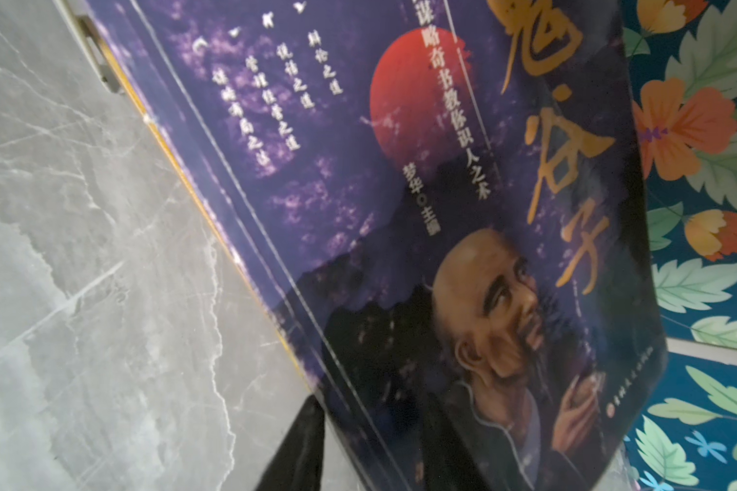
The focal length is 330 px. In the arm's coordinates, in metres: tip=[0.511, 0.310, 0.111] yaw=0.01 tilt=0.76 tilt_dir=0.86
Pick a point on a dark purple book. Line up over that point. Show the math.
Dark purple book: pixel (387, 168)
Going straight down, the gripper lands at: (366, 410)
Error right in the image: about 0.000 m
Error up in the image: about 0.063 m
Image right, in the arm's axes = (cos(yaw), sin(yaw)) = (cos(0.01), sin(0.01)) = (1.000, 0.010)
Image up, in the arm's axes = (-sin(yaw), cos(yaw)) = (-0.010, 1.000)
Move = error right * image right + error up * image up = 0.000 * (1.000, 0.010) + 0.063 * (-0.010, 1.000) = (-0.001, 0.063) m
Target = tip + move = (0.511, 0.310) + (-0.001, 0.063) = (0.510, 0.373) m
Distance to move = sqrt((-0.001)^2 + 0.063^2) = 0.063 m
Lined up before moving (within 0.02 m)? 0.063 >= 0.02, so no
